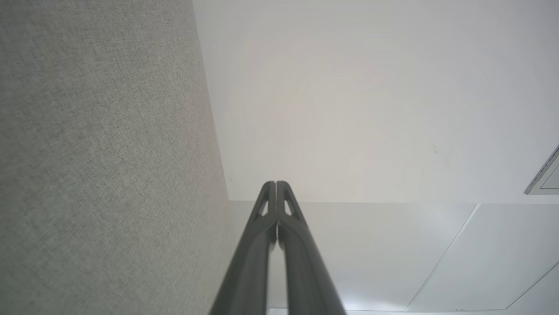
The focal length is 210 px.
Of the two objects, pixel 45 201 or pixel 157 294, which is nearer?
pixel 45 201

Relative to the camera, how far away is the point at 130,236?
17.9 cm

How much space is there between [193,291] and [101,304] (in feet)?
0.576

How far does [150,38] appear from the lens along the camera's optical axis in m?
0.204

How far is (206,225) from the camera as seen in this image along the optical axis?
0.352 metres

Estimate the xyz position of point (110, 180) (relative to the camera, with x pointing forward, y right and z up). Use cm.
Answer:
(15.9, -12.8, -2.5)

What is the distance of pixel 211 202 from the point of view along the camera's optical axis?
372 millimetres

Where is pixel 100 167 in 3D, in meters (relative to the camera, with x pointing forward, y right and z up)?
(0.150, -0.128, -0.015)

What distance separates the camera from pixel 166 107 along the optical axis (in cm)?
23.0

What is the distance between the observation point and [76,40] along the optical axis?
131mm

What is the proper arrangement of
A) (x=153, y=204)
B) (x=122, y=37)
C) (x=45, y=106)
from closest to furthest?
(x=45, y=106) → (x=122, y=37) → (x=153, y=204)

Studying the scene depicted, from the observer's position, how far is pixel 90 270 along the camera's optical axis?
0.143m

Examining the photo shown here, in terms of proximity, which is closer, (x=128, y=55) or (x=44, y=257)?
(x=44, y=257)

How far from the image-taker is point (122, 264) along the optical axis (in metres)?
0.172

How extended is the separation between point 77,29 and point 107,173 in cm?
9.8

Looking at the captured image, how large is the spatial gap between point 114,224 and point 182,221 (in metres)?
0.110

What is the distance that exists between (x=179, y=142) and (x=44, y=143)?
0.144 m

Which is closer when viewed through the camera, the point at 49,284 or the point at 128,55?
the point at 49,284

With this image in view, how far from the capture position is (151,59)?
0.206 meters

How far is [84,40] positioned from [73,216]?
0.381ft

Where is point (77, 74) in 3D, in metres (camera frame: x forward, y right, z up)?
(0.132, -0.129, 0.047)

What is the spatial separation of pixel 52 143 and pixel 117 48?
0.288 feet

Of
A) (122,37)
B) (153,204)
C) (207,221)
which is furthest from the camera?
(207,221)
